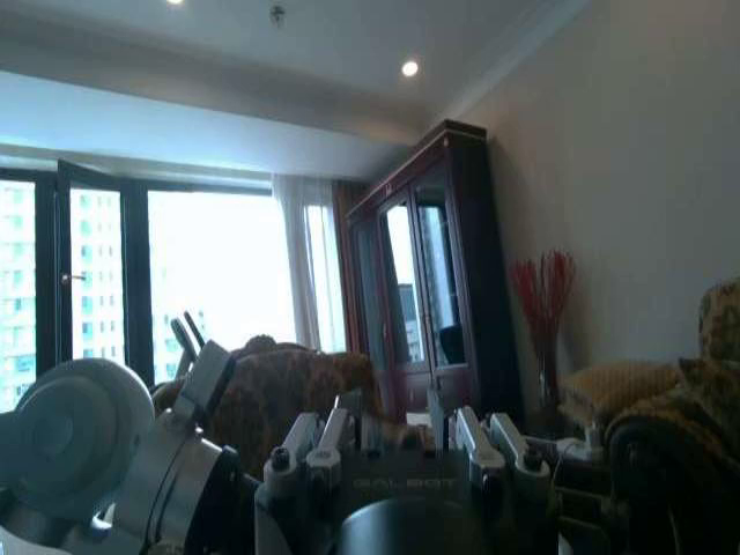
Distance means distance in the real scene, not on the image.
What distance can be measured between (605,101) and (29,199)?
336.0 centimetres

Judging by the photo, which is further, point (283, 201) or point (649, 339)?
point (283, 201)

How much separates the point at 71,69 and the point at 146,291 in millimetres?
1179

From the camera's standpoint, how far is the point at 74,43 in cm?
185.8

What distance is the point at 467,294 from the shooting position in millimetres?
2058

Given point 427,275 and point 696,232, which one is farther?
point 427,275

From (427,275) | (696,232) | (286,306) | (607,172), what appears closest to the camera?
(696,232)

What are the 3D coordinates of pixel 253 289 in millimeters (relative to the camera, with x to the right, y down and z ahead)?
(-968, 35, 3021)

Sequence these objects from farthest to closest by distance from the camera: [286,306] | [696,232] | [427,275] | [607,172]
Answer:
[286,306] → [427,275] → [607,172] → [696,232]

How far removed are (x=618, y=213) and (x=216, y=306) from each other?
2.660 meters

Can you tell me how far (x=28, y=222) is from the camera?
237.4 cm

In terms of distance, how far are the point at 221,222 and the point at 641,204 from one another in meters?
2.733

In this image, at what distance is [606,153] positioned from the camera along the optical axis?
174.6 centimetres

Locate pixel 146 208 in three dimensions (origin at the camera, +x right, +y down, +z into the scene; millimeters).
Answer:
(-1669, -412, 2733)

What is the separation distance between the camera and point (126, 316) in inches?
101.15

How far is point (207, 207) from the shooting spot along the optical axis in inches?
115.75

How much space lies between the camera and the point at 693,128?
1.465m

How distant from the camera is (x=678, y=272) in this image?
1.518 m

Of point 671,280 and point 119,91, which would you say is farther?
point 119,91

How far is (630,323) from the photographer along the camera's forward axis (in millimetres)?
1665

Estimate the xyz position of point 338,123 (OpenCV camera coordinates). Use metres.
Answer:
(-0.246, -0.826, 2.575)

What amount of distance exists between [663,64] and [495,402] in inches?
54.52

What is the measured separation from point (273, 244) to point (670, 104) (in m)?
2.588
